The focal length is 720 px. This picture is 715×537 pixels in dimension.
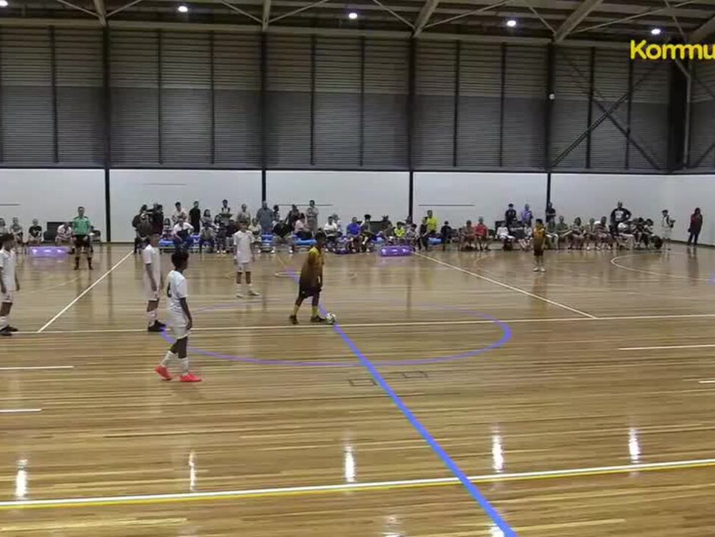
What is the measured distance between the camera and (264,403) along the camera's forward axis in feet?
24.6

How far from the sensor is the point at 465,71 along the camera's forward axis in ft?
94.0

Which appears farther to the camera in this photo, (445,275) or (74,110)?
(74,110)

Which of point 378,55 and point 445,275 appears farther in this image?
point 378,55

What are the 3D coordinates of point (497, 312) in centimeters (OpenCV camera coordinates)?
(252, 80, 1317)

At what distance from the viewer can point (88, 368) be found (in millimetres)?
8795

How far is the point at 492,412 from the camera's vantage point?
7314 mm

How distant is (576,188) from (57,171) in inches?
798

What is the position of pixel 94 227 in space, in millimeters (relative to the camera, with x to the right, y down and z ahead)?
(-9733, -1500, 26582)

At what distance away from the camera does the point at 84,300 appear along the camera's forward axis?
14.0 m

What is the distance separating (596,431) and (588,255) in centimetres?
1885

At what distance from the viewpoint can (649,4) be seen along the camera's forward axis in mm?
26371

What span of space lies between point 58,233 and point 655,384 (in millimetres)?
20967

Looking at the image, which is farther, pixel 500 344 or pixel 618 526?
pixel 500 344

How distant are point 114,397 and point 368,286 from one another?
939 cm

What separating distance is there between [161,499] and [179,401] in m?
2.45

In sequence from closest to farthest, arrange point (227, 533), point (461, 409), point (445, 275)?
point (227, 533) < point (461, 409) < point (445, 275)

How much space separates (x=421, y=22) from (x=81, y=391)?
72.2ft

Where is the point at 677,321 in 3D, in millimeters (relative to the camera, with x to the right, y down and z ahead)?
(5467, 898, 12526)

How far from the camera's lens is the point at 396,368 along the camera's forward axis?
9.02m

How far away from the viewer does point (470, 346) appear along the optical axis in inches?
409

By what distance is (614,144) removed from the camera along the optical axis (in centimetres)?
3034

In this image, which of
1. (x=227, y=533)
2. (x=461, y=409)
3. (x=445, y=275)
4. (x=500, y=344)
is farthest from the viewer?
(x=445, y=275)
